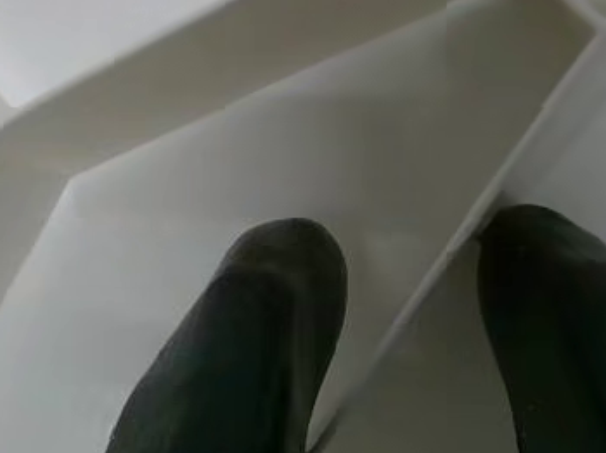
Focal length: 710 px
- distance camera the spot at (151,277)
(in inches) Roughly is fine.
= 5
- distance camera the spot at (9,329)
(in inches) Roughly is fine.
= 5
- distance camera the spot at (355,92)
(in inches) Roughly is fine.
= 4
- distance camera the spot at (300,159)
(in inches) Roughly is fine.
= 4
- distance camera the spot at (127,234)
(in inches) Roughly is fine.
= 5
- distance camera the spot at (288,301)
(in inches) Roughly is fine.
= 3
